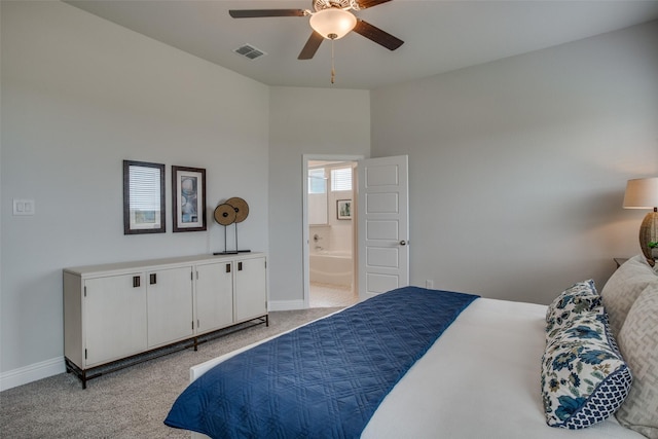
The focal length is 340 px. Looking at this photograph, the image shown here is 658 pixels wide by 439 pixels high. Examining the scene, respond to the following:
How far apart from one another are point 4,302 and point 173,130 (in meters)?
1.98

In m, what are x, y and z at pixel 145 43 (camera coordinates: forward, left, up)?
(3.22, 1.76, 1.69)

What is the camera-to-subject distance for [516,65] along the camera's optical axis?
364 cm

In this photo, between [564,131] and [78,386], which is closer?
[78,386]

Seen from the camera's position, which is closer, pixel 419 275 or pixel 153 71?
pixel 153 71

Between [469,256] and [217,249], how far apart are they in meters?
2.94

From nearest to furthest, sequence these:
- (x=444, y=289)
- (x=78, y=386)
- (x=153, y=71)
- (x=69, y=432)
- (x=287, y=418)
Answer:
(x=287, y=418), (x=69, y=432), (x=78, y=386), (x=153, y=71), (x=444, y=289)

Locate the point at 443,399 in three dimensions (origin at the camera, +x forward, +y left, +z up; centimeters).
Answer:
(112, -38, -60)

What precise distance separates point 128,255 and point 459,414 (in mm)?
3055

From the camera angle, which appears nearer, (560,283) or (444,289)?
(560,283)

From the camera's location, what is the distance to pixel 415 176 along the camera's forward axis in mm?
4316

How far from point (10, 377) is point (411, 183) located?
4196mm

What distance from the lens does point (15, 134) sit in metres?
2.47

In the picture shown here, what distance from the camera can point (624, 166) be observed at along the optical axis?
3.15m

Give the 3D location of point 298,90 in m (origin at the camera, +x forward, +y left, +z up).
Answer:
(4.54, 0.41, 1.74)

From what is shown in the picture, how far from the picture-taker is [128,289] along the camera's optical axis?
2666mm

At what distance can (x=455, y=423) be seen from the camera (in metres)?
1.00

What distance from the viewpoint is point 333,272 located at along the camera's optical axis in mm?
6195

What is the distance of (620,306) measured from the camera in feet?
4.83

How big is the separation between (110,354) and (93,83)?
224cm

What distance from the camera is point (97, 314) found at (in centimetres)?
250

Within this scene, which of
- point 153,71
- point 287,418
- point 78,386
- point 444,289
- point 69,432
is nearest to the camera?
point 287,418

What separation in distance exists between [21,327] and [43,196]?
985 mm
